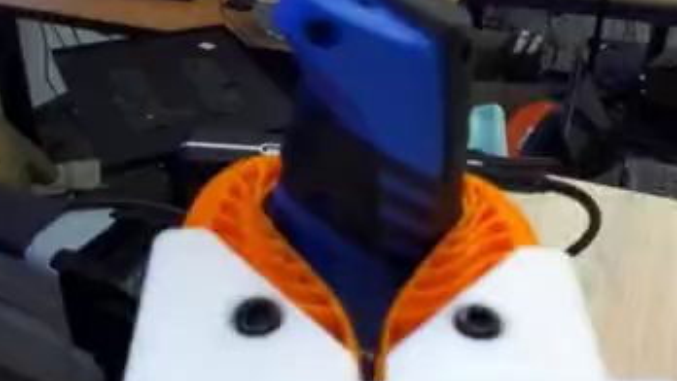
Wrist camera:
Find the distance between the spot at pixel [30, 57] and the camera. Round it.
Approximately 95 in.
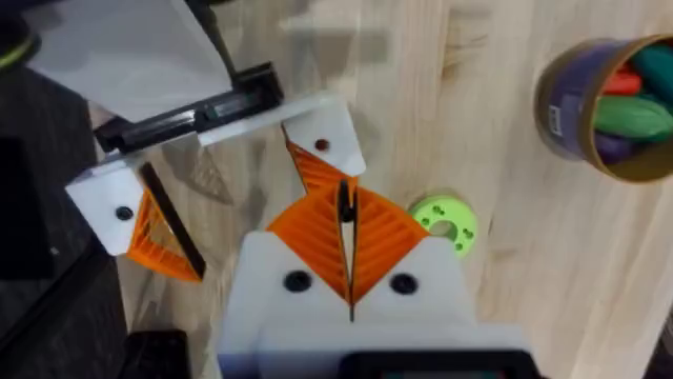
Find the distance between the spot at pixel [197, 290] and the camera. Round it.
Approximately 18 in.
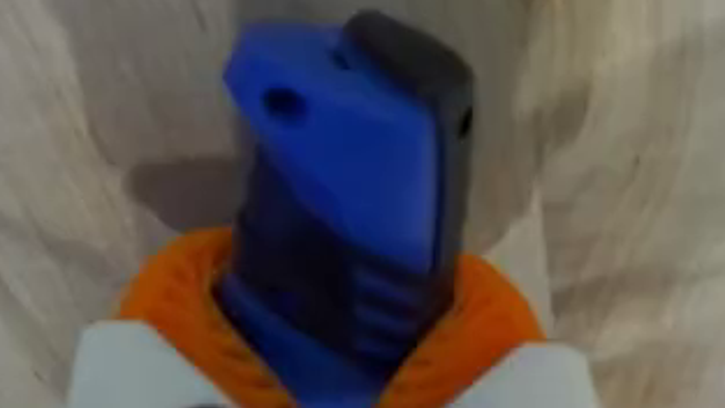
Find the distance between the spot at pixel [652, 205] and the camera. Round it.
Approximately 8 in.
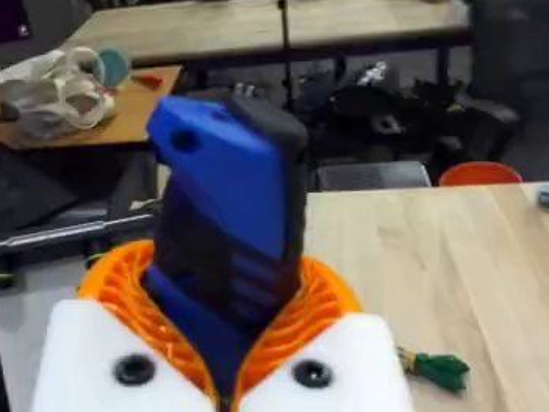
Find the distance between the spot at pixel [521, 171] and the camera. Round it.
Approximately 67 in.
